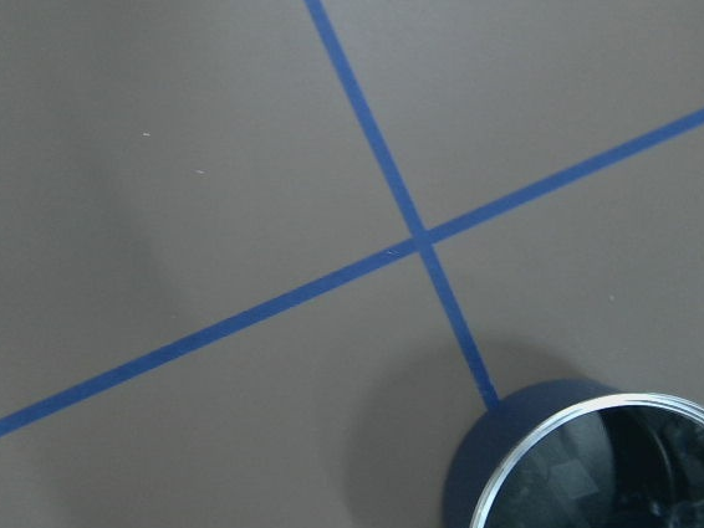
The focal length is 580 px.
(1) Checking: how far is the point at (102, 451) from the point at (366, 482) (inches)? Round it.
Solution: Looks like 6 in.
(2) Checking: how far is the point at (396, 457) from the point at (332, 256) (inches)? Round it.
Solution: Looks like 5 in.
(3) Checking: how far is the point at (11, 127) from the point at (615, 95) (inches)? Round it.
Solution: Looks like 15 in.
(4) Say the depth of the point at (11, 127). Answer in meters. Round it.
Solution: Looks like 0.36 m.
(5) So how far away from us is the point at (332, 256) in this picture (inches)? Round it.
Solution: That's 15 in.
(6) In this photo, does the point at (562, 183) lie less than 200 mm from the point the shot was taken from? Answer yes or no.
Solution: no
